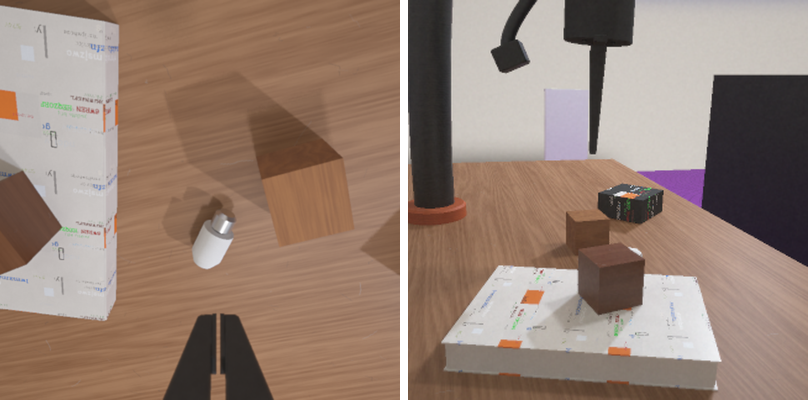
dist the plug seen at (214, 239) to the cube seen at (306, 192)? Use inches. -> 2.8 in
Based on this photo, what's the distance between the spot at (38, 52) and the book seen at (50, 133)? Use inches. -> 1.7 in
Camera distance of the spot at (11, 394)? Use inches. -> 13.1 in
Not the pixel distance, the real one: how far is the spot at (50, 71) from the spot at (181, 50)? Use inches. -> 2.8 in
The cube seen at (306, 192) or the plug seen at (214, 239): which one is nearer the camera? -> the cube
